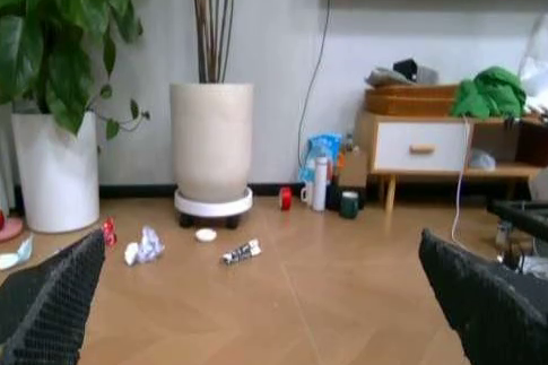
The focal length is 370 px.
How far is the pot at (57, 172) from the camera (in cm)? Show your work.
True size ≈ 33.8 cm
Edge pixels: (20, 174), (97, 170)
Size in the image = √((97 - 20)² + (174 - 170)²) = 77 px
Distance = focal length · true size / size in the image = 370 · 33.8 / 77 = 162.4 cm
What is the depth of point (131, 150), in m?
2.14
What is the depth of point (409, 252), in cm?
153.2
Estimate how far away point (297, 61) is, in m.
2.06
